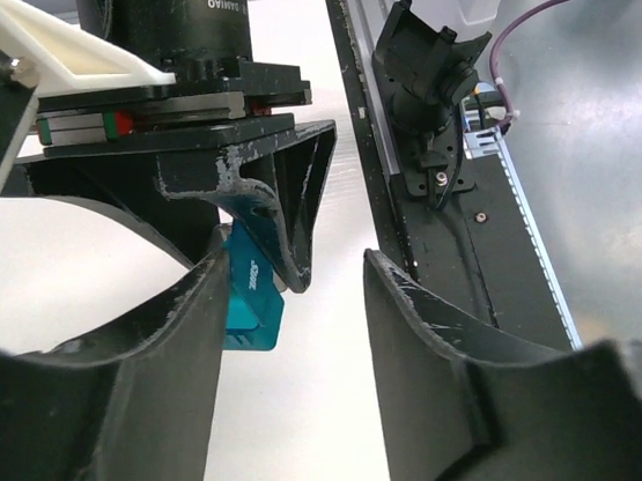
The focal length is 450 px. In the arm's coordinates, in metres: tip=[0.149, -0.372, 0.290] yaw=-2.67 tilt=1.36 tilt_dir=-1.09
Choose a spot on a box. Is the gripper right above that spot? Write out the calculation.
Box: pixel (251, 301)
Spot straight below the gripper: (319, 371)
Gap right in the picture ≈ -0.022 m
Gap up in the picture ≈ -0.003 m
Picture right, in the arm's axes = (cos(yaw), sin(yaw)) = (cos(-2.67), sin(-2.67)) = (-0.891, -0.454)
Picture up, in the arm's axes = (-sin(yaw), cos(yaw)) = (0.454, -0.891)
Move = gap right × picture right + gap up × picture up = -0.022 × (-0.891, -0.454) + (-0.003) × (0.454, -0.891) = (0.018, 0.013) m
Goal = tip + move = (0.149, -0.372) + (0.018, 0.013) = (0.167, -0.359) m
Distance to move = √(0.018² + 0.013²) = 0.022 m
Lined up (within 0.02 m)? 0.022 ≥ 0.02, so no
